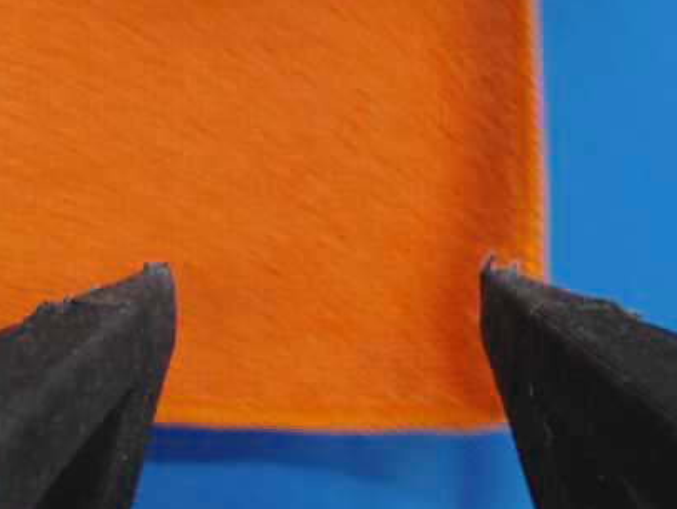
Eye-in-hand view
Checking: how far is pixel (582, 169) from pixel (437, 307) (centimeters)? My estimate is 4.7 cm.
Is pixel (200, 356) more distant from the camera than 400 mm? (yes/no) no
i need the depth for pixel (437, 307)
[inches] 8.8 in.
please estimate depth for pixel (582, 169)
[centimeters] The camera is 23.8 cm from pixel (582, 169).
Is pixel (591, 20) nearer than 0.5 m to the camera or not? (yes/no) yes
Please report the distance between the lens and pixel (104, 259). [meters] Depth: 0.210 m.
